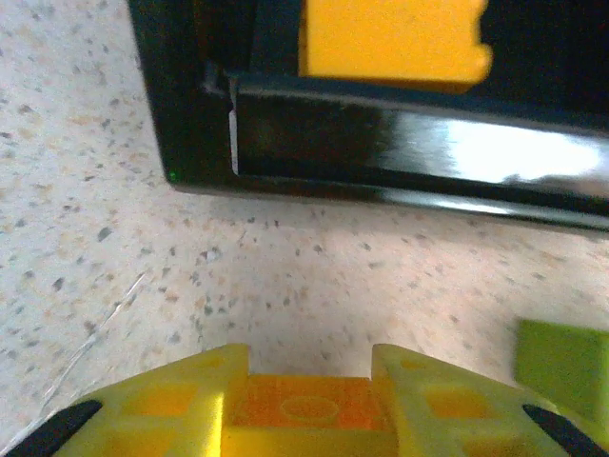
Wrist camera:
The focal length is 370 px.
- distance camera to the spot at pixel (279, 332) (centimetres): 10.7
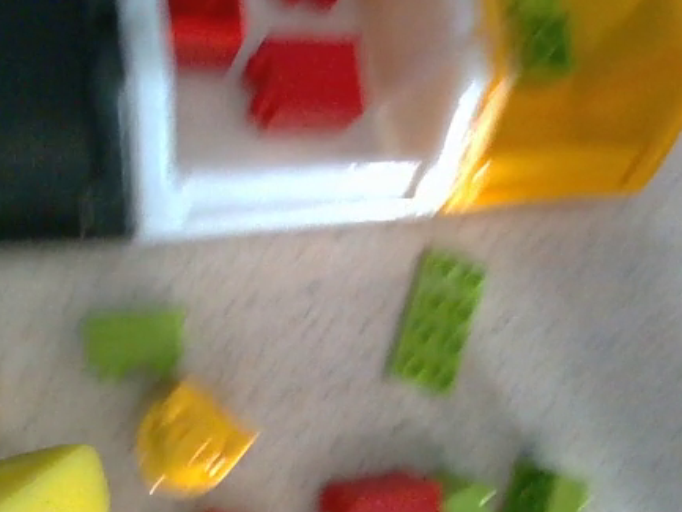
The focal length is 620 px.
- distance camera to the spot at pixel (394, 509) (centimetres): 23.8
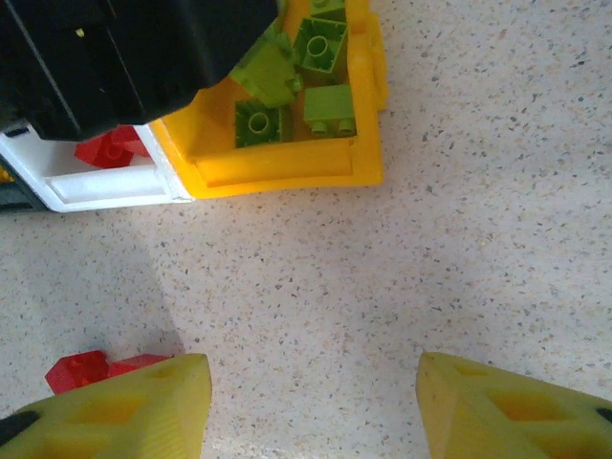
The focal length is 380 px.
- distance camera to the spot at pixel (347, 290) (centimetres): 22.7
